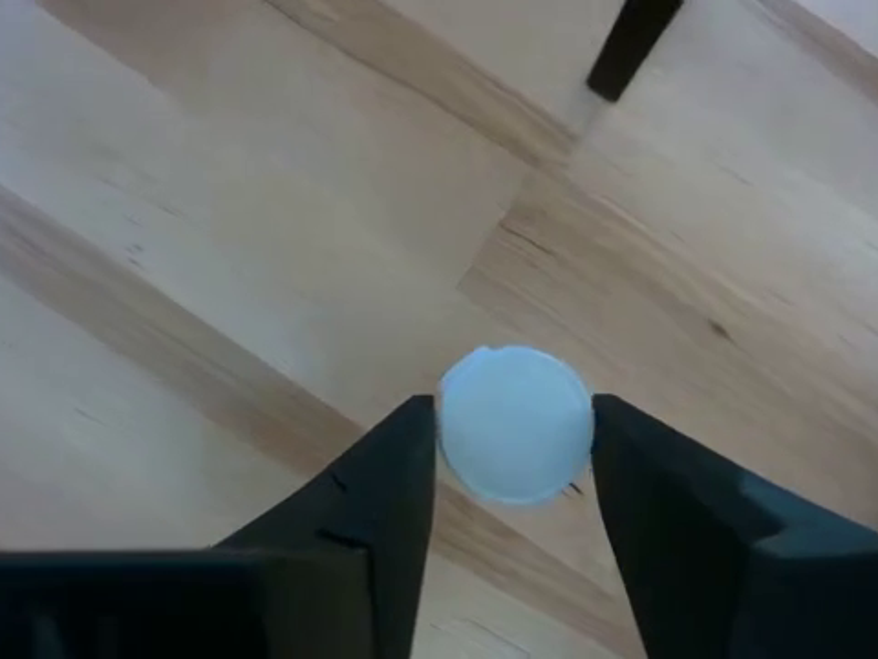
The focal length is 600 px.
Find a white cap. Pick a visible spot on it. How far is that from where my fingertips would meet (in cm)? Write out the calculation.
Where the fingertips would meet: at (527, 428), depth ≈ 10.9 cm
White cap: at (516, 423), depth ≈ 10.2 cm
Ahead = object depth − fingertip depth = 10.2 − 10.9 = -0.7 cm
Right of the fingertips ≈ -0.3 cm
Down from the fingertips ≈ -0.2 cm
Total distance = √(ahead² + right² + down²) = √((-0.7)² + (-0.3)² + (-0.2)²) = 0.8 cm
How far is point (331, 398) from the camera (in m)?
0.160
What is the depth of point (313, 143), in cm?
16.5
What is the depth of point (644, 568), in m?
0.084
